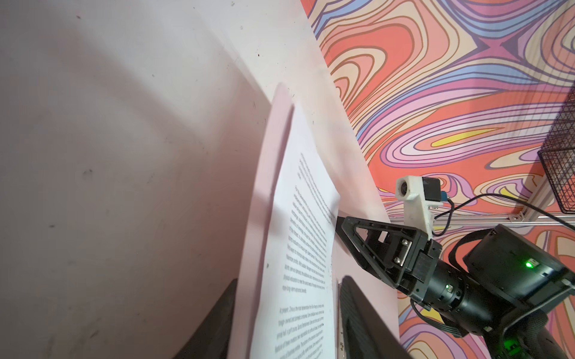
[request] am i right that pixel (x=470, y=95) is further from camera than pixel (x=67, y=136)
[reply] Yes
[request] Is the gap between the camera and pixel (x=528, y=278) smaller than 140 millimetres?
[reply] No
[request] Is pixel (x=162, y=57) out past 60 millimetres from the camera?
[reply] Yes
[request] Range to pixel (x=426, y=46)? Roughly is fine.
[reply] 382 millimetres from the camera.
